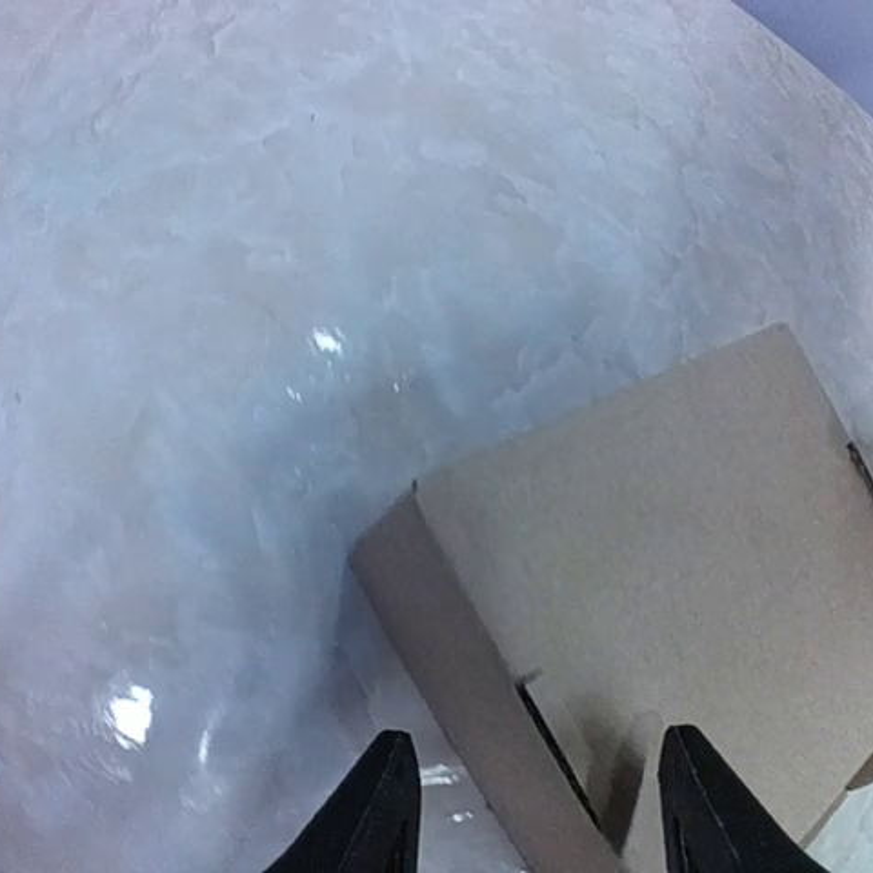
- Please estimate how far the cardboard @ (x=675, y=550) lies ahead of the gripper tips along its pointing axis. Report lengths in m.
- approx. 0.034 m
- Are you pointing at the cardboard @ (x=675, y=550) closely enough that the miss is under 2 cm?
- no
